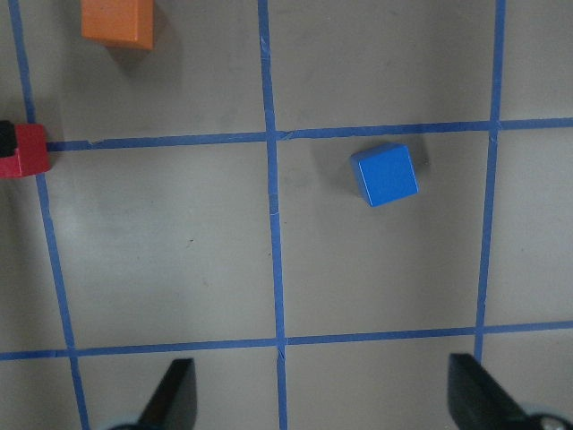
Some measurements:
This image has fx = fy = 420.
What is the Euclidean distance from the gripper fingertips to the red block at x=29, y=160, in millimeters? Return JSON. Answer: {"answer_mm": 376}
